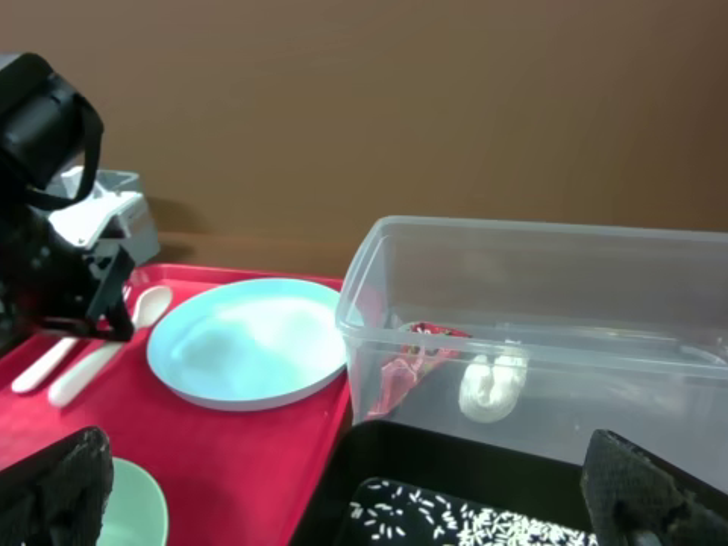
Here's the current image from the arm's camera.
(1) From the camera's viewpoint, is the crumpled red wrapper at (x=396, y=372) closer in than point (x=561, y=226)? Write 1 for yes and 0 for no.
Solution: 1
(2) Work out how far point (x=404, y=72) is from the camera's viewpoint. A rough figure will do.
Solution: 541 mm
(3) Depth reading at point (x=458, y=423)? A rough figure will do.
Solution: 296 mm
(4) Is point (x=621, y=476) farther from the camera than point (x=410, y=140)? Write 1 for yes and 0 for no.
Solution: 0
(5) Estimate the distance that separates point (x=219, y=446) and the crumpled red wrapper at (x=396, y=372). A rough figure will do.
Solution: 142 mm
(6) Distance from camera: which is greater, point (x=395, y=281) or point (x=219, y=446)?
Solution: point (x=395, y=281)
